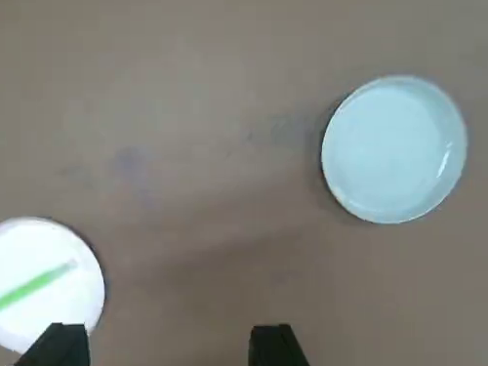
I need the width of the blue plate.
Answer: 7.5 inches
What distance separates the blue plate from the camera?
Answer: 19.3 inches
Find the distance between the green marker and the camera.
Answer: 19.9 inches
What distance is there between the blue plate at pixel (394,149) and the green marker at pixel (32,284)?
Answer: 20.1 inches
